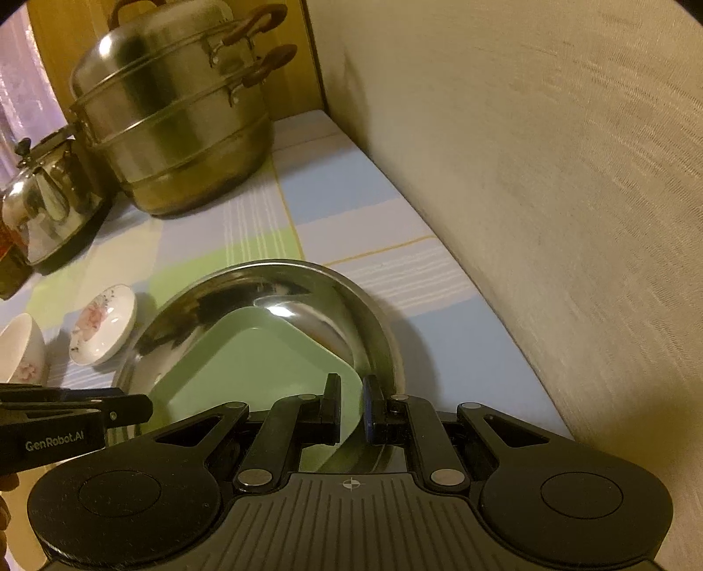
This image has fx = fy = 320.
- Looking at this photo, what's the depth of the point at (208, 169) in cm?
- Roughly 35.9 cm
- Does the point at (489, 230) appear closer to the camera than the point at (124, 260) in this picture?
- Yes
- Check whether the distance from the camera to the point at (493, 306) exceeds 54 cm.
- No
